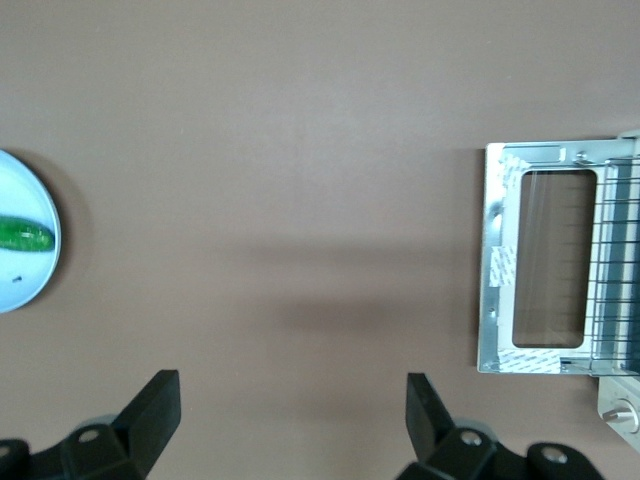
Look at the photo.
Quick one: depth of the surface at [217, 54]? -> Around 48.0cm
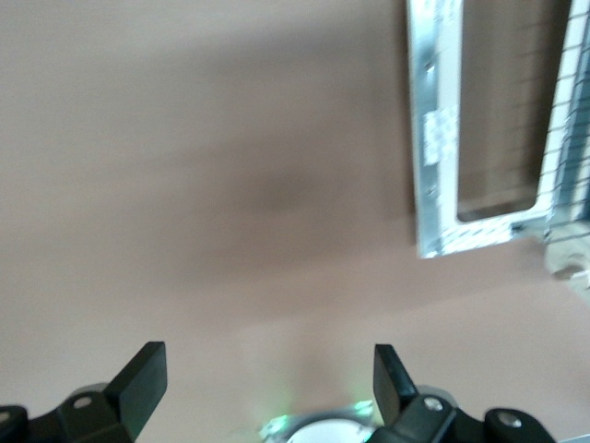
Quick one: depth of the surface at [186, 50]? -> Around 29.8cm
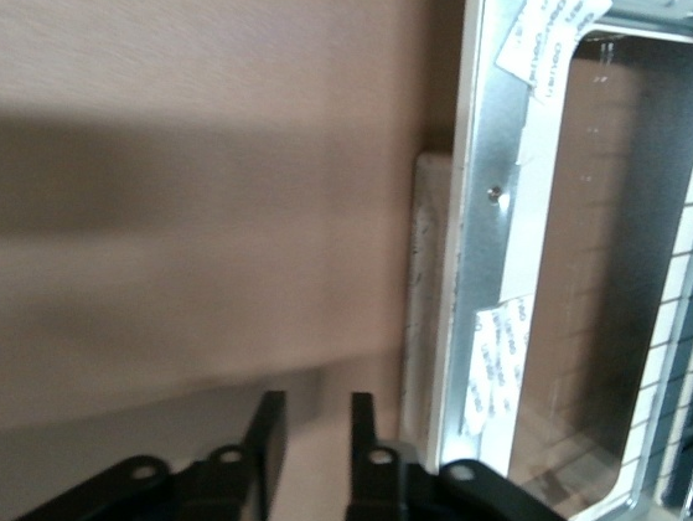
Quick one: depth of the surface at [93, 199]? -> Around 12.8cm
